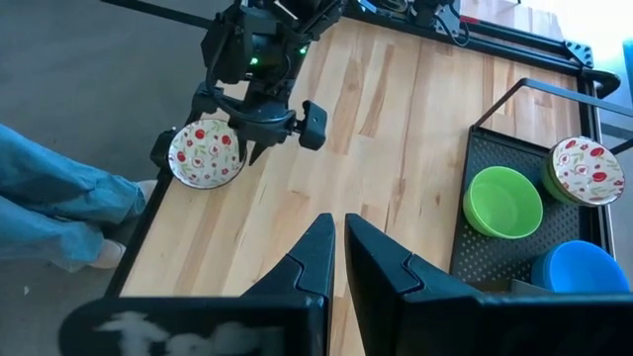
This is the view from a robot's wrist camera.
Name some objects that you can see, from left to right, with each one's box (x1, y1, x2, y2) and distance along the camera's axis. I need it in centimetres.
white floral bowl: [168, 119, 244, 189]; 52.3 cm
black dish rack: [450, 78, 633, 283]; 52.5 cm
green bowl: [463, 166, 543, 239]; 55.7 cm
blue bowl: [531, 240, 629, 293]; 50.7 cm
white floral bowl: [549, 137, 625, 207]; 56.2 cm

